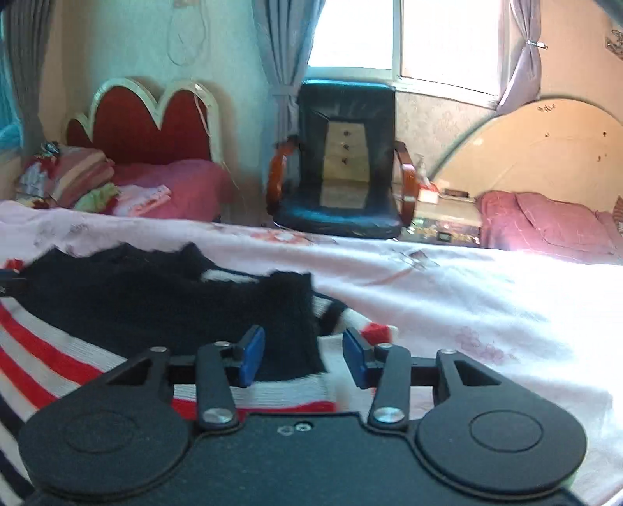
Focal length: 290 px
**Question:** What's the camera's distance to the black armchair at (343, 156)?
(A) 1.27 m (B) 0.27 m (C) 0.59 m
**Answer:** A

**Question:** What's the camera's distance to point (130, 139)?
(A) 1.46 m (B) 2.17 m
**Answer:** A

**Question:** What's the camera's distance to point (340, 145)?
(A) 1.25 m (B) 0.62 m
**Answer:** A

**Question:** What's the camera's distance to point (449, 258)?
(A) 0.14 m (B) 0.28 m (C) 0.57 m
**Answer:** B

